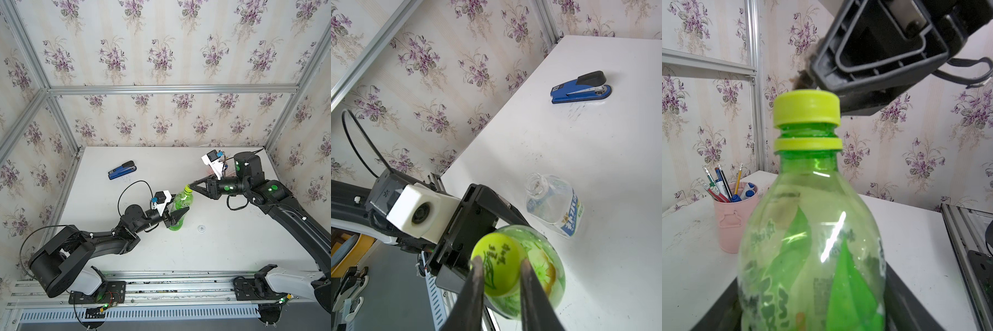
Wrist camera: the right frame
Q1. How far up or down in the gripper frame must the TCP shift to be aligned with the yellow-green cap @ [807, 107]?
A1. Up by 7.4 cm.

Q2. Determine the left-right offset of the yellow-green cap @ [807, 107] from the fingertips.
A2. Left by 0.4 cm.

Q3. How far ahead of the fingertips is the yellow-green cap @ [807, 107], measured along the gripper's pointing direction?
A3. About 1.2 cm.

